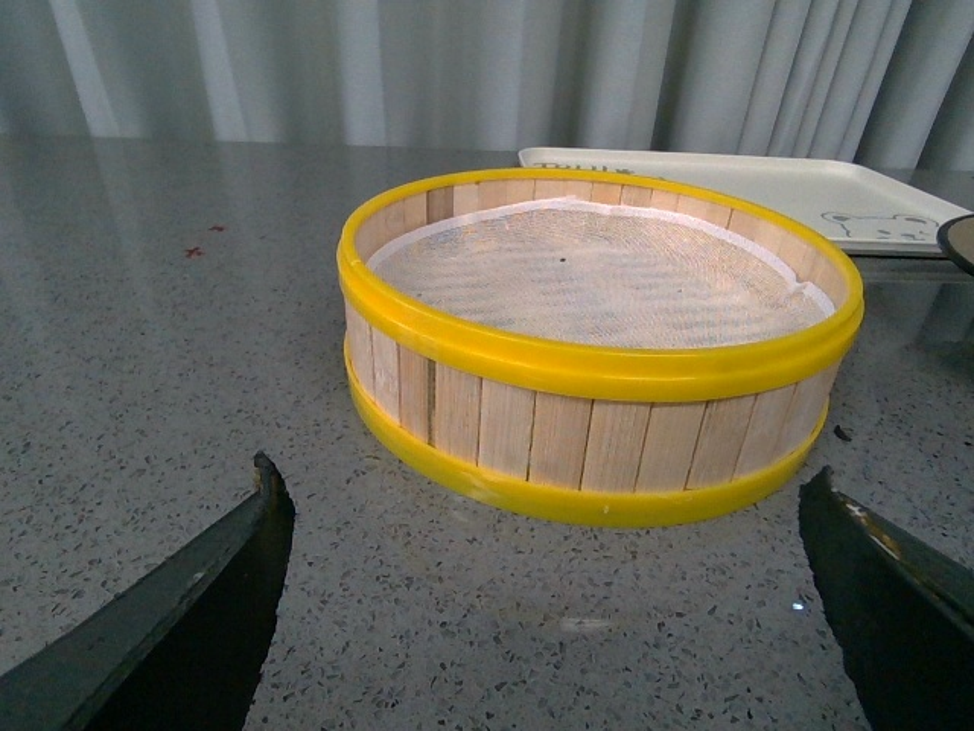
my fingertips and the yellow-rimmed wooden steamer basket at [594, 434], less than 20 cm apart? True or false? True
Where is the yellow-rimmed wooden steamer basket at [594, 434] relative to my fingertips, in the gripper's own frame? 2.4 cm to the right, 4.0 cm down and 7.5 cm forward
